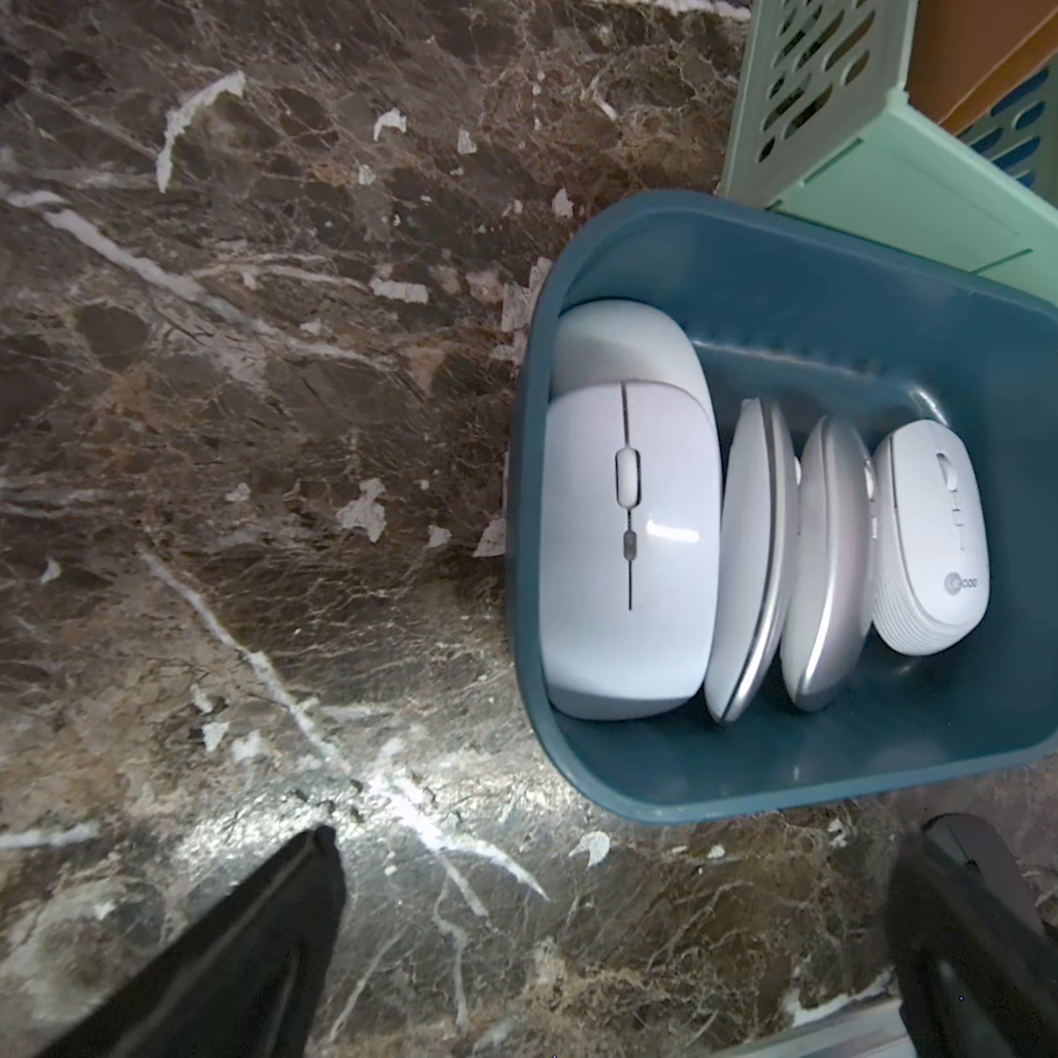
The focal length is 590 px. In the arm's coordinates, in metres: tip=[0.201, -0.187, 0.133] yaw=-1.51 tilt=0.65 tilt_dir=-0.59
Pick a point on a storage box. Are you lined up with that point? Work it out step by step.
Storage box: at (831, 324)
Spot straight below the gripper: (463, 696)
Offset right in the picture ≈ 0.136 m
Offset up in the picture ≈ 0.130 m
Picture right, in the arm's axes = (cos(yaw), sin(yaw)) = (cos(-1.51), sin(-1.51)) = (0.061, -0.998)
Picture up, in the arm's axes = (-sin(yaw), cos(yaw)) = (0.998, 0.061)
Move = offset right × picture right + offset up × picture up = 0.136 × (0.061, -0.998) + 0.130 × (0.998, 0.061) = (0.138, -0.128) m
New position = tip + move = (0.201, -0.187) + (0.138, -0.128) = (0.339, -0.315) m
Length of the move = √(0.138² + (-0.128)²) = 0.188 m
Lined up (within 0.02 m)? 0.188 ≥ 0.02, so no
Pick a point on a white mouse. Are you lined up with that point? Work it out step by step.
White mouse: at (631, 482)
Spot straight below the gripper: (463, 696)
Offset right in the picture ≈ 0.035 m
Offset up in the picture ≈ 0.065 m
Picture right, in the arm's axes = (cos(yaw), sin(yaw)) = (cos(-1.51), sin(-1.51)) = (0.061, -0.998)
Picture up, in the arm's axes = (-sin(yaw), cos(yaw)) = (0.998, 0.061)
Move = offset right × picture right + offset up × picture up = 0.035 × (0.061, -0.998) + 0.065 × (0.998, 0.061) = (0.067, -0.031) m
New position = tip + move = (0.201, -0.187) + (0.067, -0.031) = (0.268, -0.218) m
Length of the move = √(0.067² + (-0.031)²) = 0.074 m
Lined up (within 0.02 m)? 0.074 ≥ 0.02, so no
